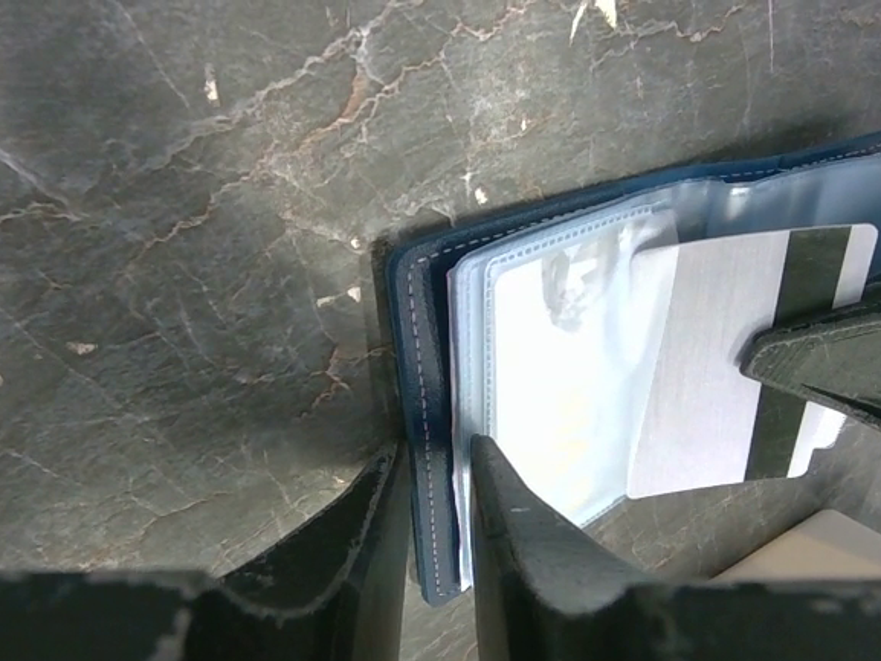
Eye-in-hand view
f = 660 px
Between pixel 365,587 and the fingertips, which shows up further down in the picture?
Pixel 365,587.
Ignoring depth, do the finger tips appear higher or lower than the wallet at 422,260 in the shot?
Lower.
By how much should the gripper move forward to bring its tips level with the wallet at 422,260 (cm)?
1.5 centimetres.
